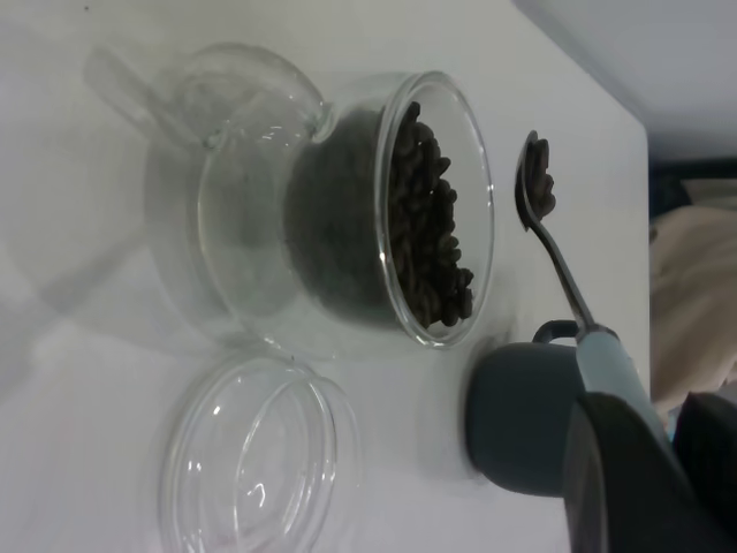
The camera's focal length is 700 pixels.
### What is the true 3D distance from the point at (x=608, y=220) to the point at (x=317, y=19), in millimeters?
528 mm

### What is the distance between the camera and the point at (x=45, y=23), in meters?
0.20 m

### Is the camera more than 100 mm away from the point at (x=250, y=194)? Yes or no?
Yes

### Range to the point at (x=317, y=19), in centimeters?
31 cm

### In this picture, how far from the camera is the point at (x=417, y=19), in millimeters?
390 mm

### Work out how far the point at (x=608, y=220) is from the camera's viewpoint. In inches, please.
30 in

